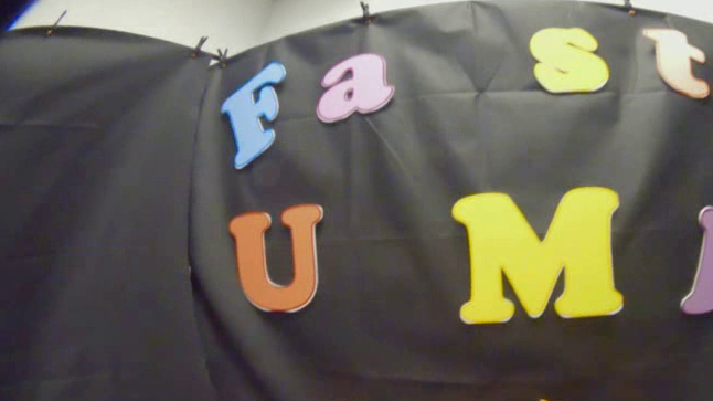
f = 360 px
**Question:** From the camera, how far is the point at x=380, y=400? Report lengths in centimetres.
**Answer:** 77.5 cm

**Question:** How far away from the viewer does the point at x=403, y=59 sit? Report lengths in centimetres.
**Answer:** 88.3 cm

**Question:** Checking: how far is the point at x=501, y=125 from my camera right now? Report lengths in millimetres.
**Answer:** 750 mm

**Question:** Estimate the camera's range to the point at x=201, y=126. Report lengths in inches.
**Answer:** 43.1 in

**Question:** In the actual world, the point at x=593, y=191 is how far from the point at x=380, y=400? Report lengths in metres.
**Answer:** 0.785 m

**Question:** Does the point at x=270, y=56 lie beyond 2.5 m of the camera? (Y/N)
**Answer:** N

